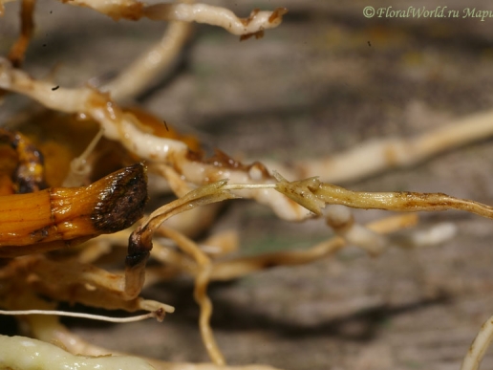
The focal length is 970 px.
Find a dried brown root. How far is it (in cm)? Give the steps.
Location: (302, 254)
Opposite edges: (210, 277), (417, 220)
Size in the image = √((417 - 210)² + (277 - 220)²) = 215 px
Physical size ≈ 1.9 cm
Distance = focal length × physical size / size in the image = 970 × 1.9 / 215 = 8.6 cm
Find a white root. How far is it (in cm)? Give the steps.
Location: (149, 64)
Opposite edges: (113, 98), (190, 25)
Size in the image = √((190 - 113)² + (98 - 25)²) = 106 px
Physical size ≈ 1.1 cm
Distance = focal length × physical size / size in the image = 970 × 1.1 / 106 = 10.1 cm
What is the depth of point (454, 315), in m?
0.089
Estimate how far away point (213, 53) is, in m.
0.108
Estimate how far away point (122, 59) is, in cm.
10.6
